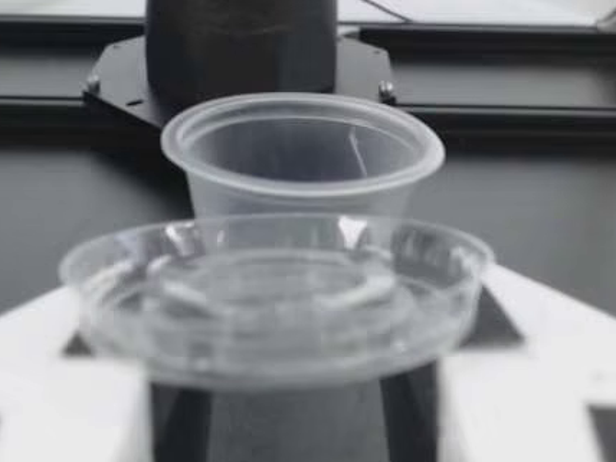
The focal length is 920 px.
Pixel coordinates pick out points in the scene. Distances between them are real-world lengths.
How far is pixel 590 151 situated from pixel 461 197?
0.353 feet

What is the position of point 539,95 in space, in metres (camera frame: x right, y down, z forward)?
(0.161, -0.095, 0.640)

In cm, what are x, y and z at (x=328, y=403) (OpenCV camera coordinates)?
(0.8, 6.8, 36.5)

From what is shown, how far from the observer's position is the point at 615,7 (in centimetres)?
73.2

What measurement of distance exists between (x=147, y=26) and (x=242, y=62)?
7.5cm

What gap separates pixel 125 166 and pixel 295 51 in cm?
12.3

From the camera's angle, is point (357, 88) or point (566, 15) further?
point (566, 15)

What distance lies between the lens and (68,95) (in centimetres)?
59.3

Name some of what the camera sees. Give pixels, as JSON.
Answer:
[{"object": "cup", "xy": [301, 160]}, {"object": "lid", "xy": [275, 300]}]

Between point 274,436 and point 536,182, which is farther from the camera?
point 536,182

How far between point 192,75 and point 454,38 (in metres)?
0.260

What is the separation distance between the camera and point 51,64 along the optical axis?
680 mm

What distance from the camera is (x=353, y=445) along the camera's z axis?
1.134 ft

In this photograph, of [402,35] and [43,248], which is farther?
[402,35]

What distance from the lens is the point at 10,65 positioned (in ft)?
2.217

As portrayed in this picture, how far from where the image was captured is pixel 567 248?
0.465 metres

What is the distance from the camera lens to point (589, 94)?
2.113 ft

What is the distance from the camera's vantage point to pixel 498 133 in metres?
0.578
